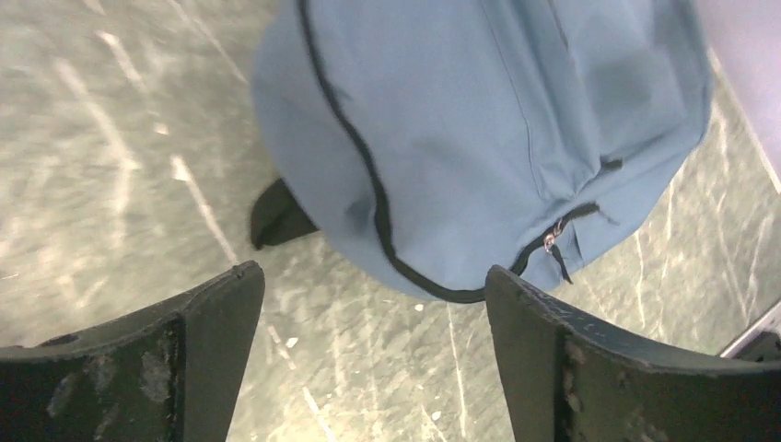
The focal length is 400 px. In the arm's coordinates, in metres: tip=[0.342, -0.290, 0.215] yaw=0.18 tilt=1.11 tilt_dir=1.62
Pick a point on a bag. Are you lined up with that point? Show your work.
Bag: at (479, 120)
Spot straight below the gripper: (323, 288)
Error right in the image ≈ 0.089 m
Error up in the image ≈ 0.112 m
Image right, in the arm's axes = (cos(yaw), sin(yaw)) = (cos(0.18), sin(0.18)) = (0.984, 0.179)
Image up, in the arm's axes = (-sin(yaw), cos(yaw)) = (-0.179, 0.984)
Move = error right × image right + error up × image up = 0.089 × (0.984, 0.179) + 0.112 × (-0.179, 0.984) = (0.068, 0.126) m
Goal = tip + move = (0.342, -0.290) + (0.068, 0.126) = (0.410, -0.164) m
Distance to move = √(0.068² + 0.126²) = 0.143 m
Lined up (within 0.02 m)? 0.143 ≥ 0.02, so no
